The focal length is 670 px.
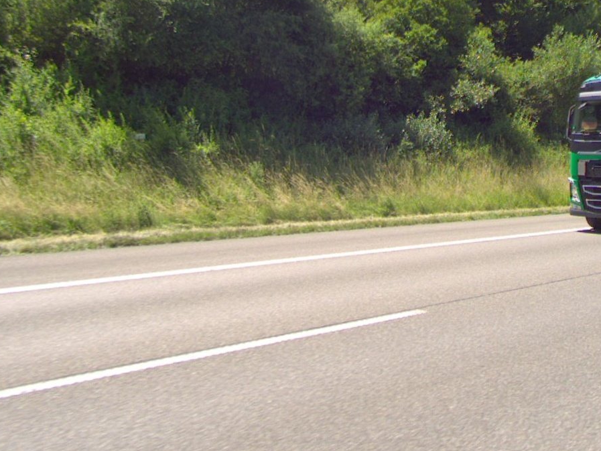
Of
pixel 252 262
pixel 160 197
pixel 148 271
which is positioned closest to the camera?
pixel 148 271

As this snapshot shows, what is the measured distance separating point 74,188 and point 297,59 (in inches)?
403

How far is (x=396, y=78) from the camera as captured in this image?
28.2m

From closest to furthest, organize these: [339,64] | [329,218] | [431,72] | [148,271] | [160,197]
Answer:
[148,271], [160,197], [329,218], [339,64], [431,72]

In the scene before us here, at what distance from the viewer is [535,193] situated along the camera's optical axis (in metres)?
24.3

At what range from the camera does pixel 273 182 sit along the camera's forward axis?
64.6ft

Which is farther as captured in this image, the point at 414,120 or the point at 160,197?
the point at 414,120

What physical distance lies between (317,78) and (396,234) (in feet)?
34.7

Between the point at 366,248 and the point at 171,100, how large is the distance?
39.4 ft

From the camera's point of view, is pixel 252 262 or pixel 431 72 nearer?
pixel 252 262

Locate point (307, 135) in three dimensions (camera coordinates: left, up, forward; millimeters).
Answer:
(-279, 3146, 23979)

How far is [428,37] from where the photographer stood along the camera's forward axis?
28.2 metres

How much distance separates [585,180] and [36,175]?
505 inches

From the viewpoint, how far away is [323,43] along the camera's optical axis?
2378 cm

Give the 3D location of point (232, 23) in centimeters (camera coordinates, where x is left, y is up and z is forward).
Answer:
(230, 659, 2222)

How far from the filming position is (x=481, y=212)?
1921cm

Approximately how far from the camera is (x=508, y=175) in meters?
25.6

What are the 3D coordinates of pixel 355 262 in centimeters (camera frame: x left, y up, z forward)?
(-86, -54, 1032)

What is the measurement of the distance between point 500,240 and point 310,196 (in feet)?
21.9

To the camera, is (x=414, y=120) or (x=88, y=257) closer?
(x=88, y=257)

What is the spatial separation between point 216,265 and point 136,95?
38.1 ft

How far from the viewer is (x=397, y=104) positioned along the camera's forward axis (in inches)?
1070

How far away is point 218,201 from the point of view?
58.1ft
